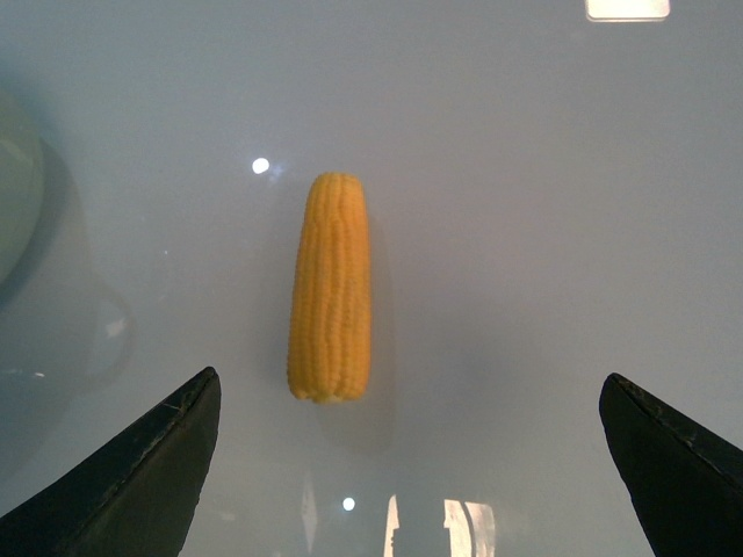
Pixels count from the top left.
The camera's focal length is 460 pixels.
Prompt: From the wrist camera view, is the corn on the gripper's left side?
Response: Yes

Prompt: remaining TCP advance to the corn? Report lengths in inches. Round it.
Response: 6

